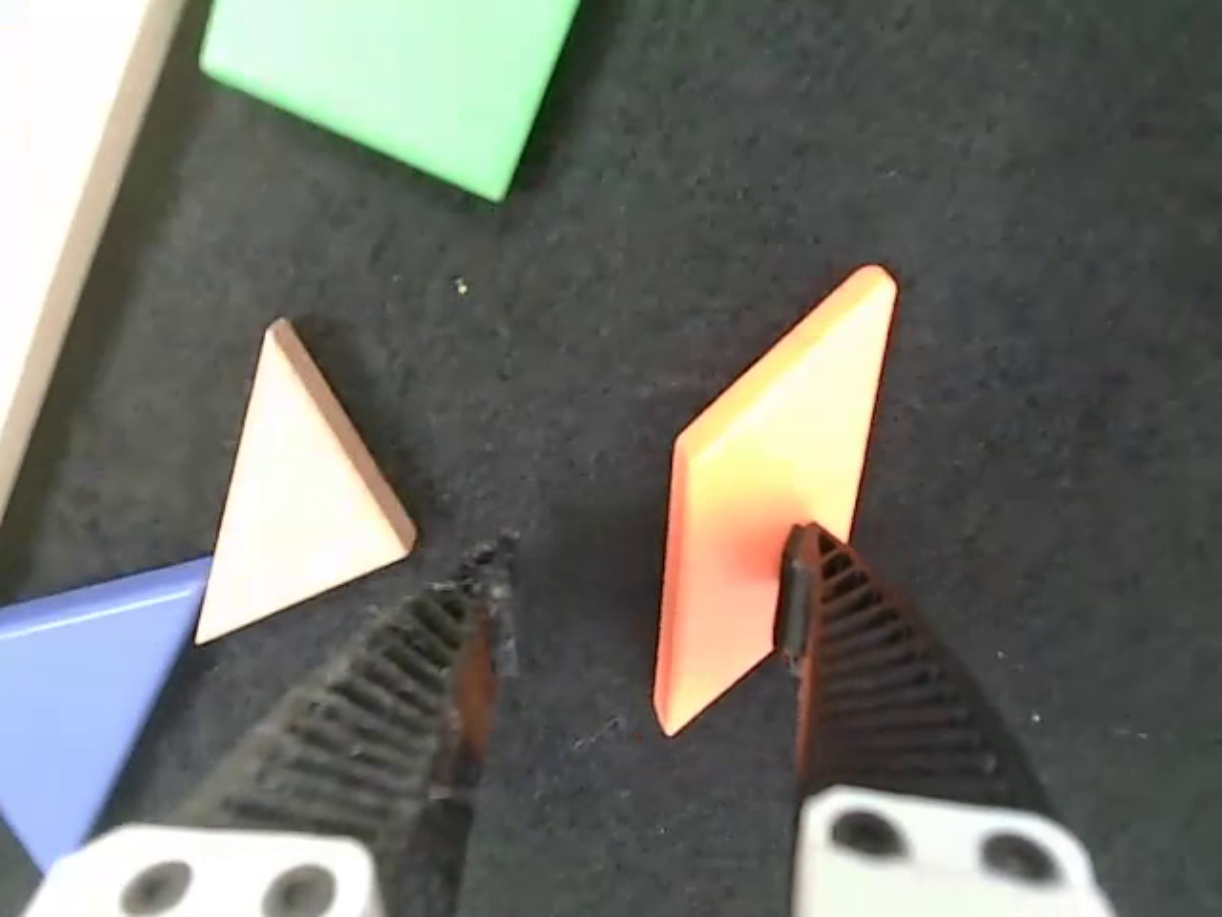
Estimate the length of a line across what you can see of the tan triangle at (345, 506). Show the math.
Actual size ≈ 2.5 cm
Edge pixels: (229, 479), (414, 522)
Apparent size = sqrt((414 - 229)^2 + (522 - 479)^2) = 190 px
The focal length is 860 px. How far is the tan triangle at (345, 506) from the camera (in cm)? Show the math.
Depth = focal length * actual size / apparent size = 860 * 2.5 / 190 = 11.3 cm
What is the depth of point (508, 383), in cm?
12.2
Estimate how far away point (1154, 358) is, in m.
0.123
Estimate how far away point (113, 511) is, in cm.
12.8
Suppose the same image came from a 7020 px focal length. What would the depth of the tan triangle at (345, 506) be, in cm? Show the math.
Depth = focal length * actual size / apparent size = 7020 * 2.5 / 190 = 92.4 cm
